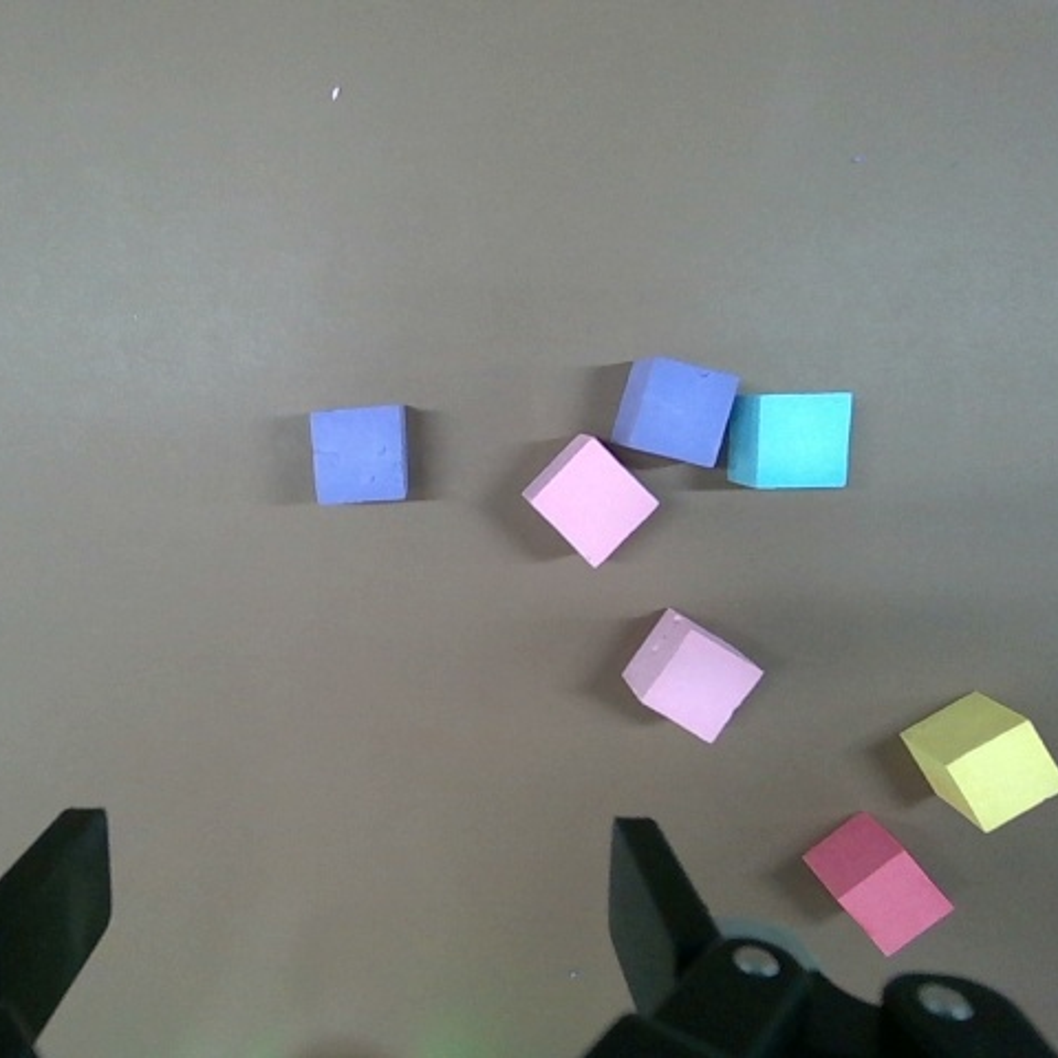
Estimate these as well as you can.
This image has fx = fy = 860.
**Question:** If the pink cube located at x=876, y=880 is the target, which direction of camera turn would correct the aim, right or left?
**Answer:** right

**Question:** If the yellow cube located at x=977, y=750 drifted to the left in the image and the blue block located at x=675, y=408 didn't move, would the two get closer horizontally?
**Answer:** yes

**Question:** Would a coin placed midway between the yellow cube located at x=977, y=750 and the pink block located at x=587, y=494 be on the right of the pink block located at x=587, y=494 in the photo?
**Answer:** yes

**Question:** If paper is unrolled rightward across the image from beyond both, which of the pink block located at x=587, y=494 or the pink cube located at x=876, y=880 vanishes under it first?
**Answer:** the pink block

